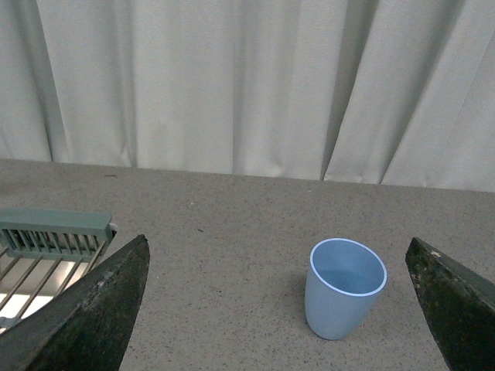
Can you tell whether the cup is broader than 2 in?
Yes
how long the cup is? Report lengths in inches. Just the number.
4.4
